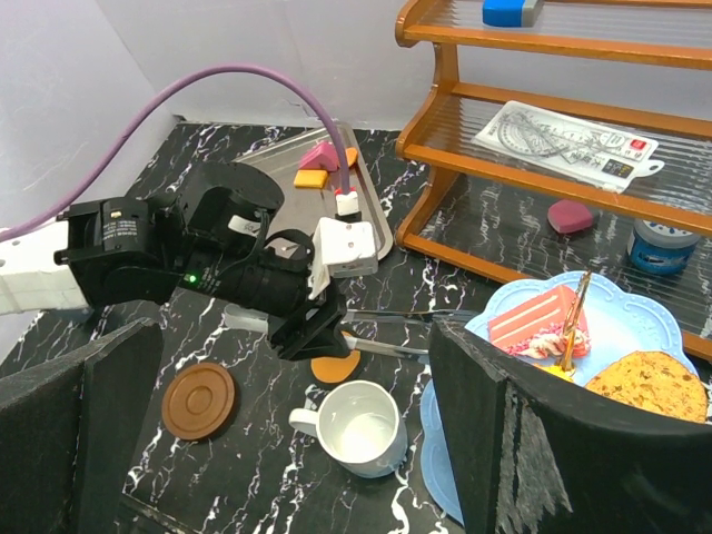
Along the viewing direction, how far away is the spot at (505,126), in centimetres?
59.7 centimetres
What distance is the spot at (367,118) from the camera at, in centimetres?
90.5 centimetres
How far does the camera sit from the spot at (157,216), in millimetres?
382 millimetres
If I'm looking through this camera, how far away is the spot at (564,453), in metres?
0.073 metres
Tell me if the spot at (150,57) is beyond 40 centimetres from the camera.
Yes
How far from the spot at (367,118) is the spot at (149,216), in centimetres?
60.7 centimetres
